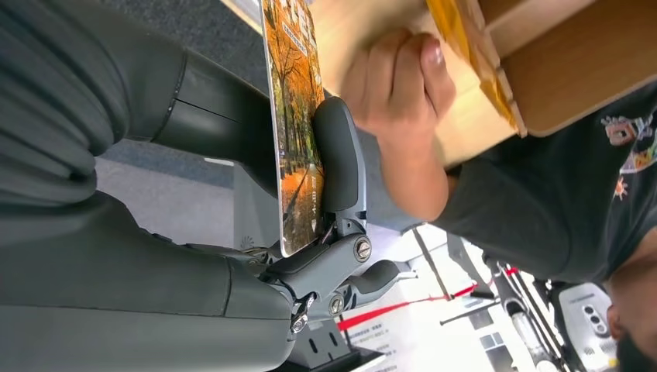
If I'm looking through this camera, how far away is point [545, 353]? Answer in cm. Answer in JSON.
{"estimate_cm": 146}
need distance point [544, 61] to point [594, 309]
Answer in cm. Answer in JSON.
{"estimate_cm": 160}
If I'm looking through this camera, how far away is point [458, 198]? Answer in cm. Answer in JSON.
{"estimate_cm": 53}
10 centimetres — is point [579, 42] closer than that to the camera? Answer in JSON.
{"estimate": false}
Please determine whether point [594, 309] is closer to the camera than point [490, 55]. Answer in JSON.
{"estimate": false}
